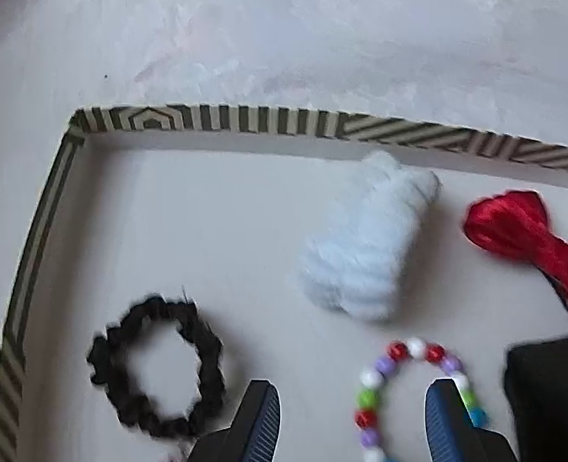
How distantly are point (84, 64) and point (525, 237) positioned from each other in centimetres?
29.8

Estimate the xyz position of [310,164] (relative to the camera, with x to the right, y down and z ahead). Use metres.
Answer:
(0.014, -0.037, 0.259)

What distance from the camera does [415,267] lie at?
0.757 ft

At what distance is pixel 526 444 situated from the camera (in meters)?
0.177

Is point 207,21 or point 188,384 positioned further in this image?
point 207,21

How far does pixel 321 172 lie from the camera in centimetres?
25.7

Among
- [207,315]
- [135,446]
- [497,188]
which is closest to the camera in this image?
[135,446]

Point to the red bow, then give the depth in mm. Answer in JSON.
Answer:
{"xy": [549, 254], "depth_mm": 215}

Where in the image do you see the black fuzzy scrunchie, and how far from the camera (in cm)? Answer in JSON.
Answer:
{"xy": [159, 375], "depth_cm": 20.2}

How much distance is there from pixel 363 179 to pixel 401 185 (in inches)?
0.74

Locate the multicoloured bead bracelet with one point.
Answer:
(415, 417)

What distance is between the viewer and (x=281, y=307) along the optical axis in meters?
0.219

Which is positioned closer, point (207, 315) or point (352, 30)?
point (207, 315)

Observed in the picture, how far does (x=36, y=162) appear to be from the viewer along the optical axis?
0.849ft

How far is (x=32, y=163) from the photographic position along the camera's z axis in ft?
0.849

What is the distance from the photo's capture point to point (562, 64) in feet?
0.958

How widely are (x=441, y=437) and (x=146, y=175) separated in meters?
0.210

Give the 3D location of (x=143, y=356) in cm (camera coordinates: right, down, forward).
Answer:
(-6.6, 5.6, 20.5)

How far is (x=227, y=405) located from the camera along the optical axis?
0.196m

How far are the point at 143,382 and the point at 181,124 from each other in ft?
0.435
